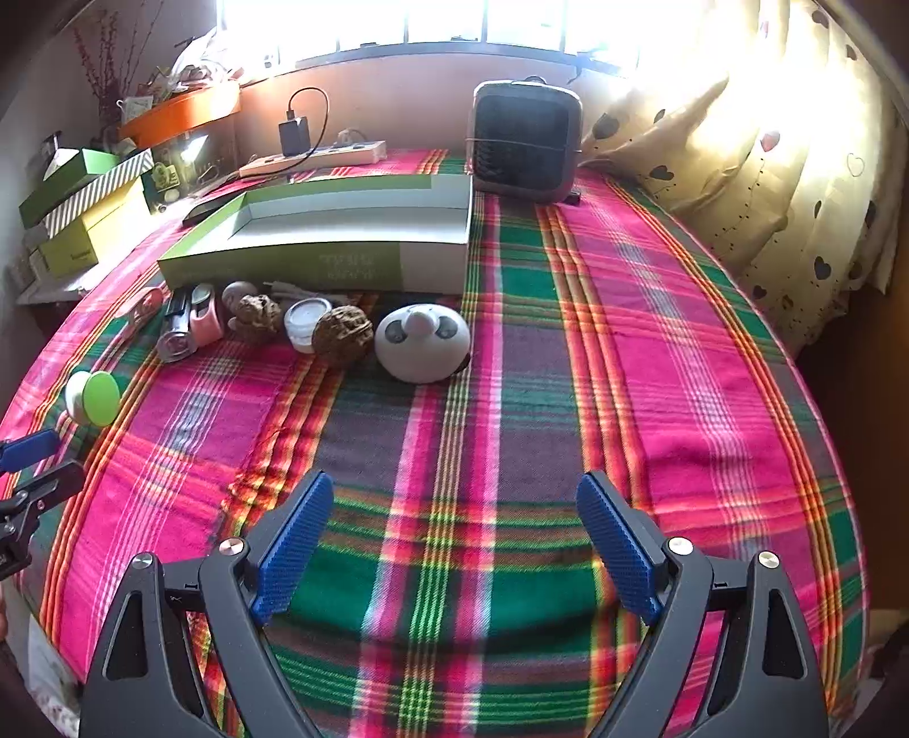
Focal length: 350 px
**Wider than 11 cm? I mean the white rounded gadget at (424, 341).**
nope

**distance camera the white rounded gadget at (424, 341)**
15.6 cm

